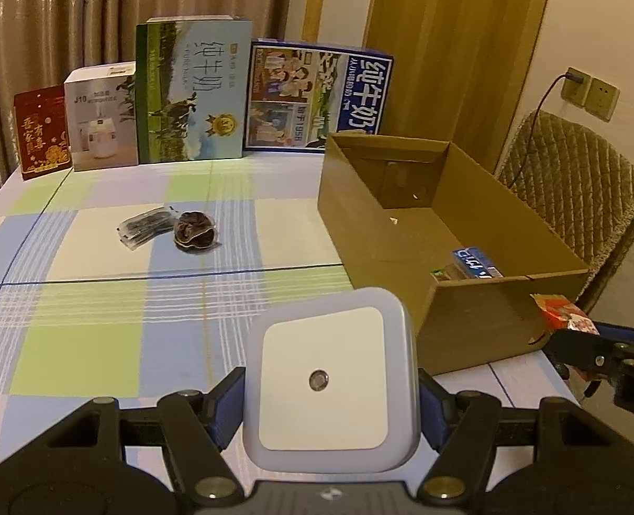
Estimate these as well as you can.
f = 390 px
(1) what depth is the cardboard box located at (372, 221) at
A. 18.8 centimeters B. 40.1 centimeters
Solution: B
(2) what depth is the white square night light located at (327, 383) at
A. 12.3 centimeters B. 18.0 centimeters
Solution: A
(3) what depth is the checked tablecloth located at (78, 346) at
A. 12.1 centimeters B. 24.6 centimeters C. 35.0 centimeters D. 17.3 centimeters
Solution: C
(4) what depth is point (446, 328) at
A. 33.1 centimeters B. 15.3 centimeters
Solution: A
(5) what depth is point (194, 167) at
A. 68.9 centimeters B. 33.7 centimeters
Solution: A
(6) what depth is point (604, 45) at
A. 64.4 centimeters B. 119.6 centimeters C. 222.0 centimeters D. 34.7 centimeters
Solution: A
